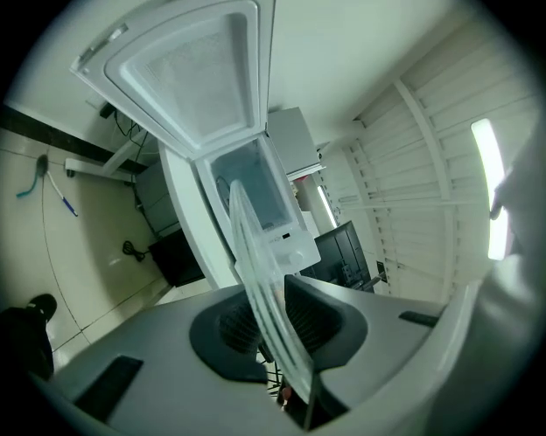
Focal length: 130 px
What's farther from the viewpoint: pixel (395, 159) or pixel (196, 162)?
pixel (395, 159)
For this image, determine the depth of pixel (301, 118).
86.8 cm
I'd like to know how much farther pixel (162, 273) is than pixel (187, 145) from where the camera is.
54.7 cm
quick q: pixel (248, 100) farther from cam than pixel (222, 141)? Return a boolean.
false
